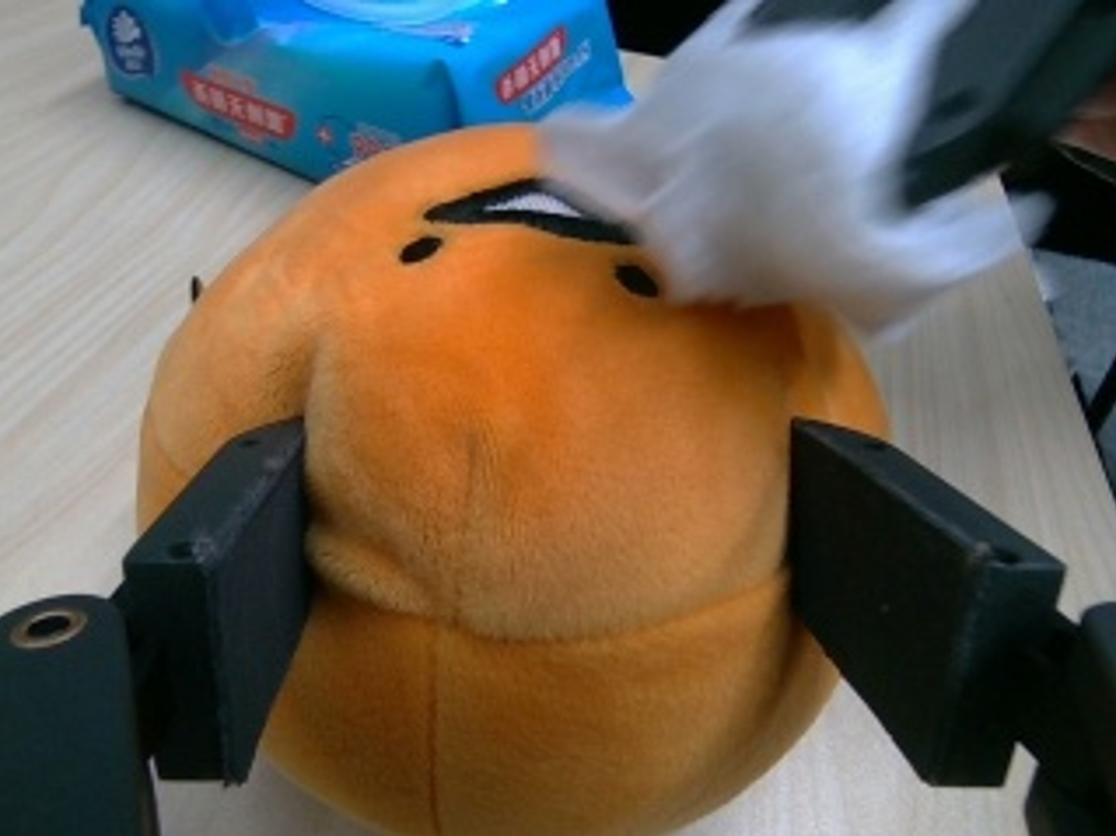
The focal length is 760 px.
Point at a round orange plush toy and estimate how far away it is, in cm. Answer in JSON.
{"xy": [561, 673], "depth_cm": 7.7}
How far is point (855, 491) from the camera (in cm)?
7.9
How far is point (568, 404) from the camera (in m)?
0.08
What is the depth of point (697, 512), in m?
0.08
